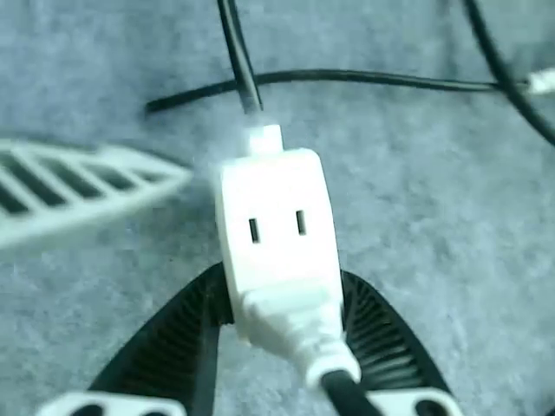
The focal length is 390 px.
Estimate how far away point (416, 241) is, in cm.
15.5
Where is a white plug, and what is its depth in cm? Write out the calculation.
Position in the image: (274, 218)
Opposite edges: (226, 279), (337, 259)
Apparent span = √((337 - 226)² + (279 - 259)²) = 113 px
Actual span ≈ 2.9 cm
Depth = focal length × actual span / apparent span = 390 × 2.9 / 113 = 10.0 cm
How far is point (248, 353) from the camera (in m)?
0.15
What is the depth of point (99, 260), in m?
0.14
